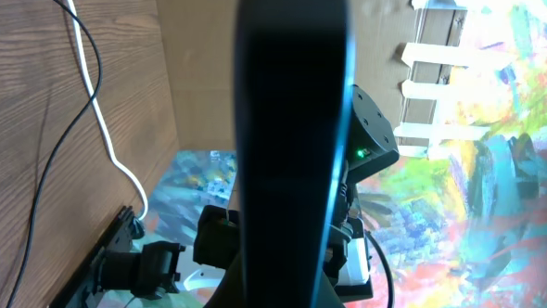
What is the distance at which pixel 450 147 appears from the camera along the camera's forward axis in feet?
3.475

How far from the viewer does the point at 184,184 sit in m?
1.107

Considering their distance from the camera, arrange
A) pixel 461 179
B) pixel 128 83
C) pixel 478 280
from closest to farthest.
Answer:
pixel 128 83 < pixel 461 179 < pixel 478 280

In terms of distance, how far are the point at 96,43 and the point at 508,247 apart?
5.208ft

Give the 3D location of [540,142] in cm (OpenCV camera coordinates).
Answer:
(92.0, -4.0, 105.1)

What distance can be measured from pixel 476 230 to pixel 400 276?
37.1cm

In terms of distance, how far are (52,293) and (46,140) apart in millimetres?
228

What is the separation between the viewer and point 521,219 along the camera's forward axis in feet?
3.922

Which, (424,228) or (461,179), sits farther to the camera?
(424,228)

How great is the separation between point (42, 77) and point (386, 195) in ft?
3.556

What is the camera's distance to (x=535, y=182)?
44.21 inches

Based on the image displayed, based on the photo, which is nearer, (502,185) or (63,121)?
(63,121)

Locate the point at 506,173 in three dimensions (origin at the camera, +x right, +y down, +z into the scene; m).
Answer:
(0.849, 0.069, 1.107)

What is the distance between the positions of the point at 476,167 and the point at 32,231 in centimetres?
127.1

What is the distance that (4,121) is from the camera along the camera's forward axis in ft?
1.179

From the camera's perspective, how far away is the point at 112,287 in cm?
49.4

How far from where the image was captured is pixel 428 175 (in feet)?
3.652

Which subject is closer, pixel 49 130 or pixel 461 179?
pixel 49 130

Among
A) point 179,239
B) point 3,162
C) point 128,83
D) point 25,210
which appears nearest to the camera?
point 3,162

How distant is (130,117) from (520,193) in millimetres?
1360

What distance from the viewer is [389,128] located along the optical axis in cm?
26.3

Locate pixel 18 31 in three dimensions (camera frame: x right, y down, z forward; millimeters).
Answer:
(-332, -160, 378)

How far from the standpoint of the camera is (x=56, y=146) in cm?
44.5
